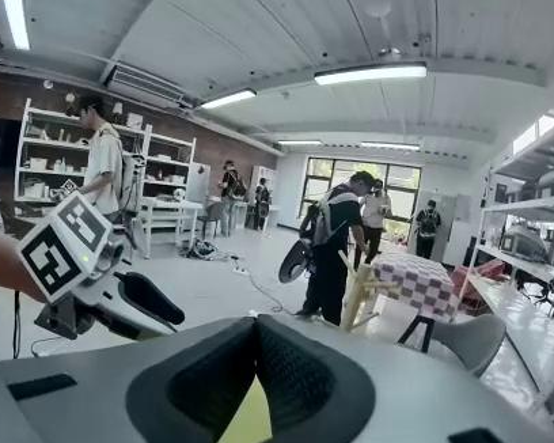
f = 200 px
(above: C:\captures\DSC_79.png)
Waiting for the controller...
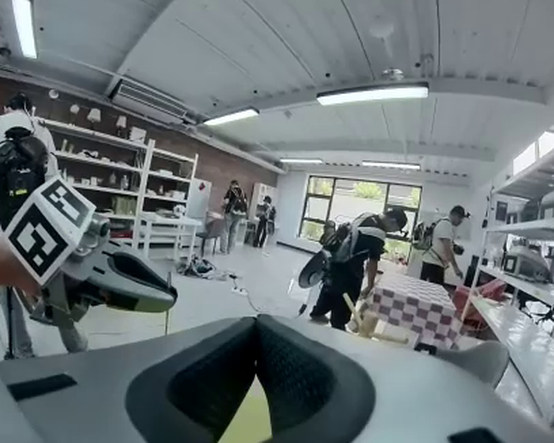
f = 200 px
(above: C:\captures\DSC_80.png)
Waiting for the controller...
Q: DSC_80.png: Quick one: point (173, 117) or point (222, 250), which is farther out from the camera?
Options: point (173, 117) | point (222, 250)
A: point (222, 250)
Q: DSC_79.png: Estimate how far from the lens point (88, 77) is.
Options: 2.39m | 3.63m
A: 2.39m
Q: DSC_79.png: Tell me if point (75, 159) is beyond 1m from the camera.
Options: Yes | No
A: Yes
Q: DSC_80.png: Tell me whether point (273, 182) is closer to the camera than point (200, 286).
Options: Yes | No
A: No
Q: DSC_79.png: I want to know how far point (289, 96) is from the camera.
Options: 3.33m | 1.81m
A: 3.33m
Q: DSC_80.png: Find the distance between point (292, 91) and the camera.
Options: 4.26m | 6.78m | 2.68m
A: 2.68m
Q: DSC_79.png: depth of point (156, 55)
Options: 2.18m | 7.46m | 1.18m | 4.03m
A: 2.18m
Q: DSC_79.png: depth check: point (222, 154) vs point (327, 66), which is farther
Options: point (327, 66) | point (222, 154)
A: point (222, 154)
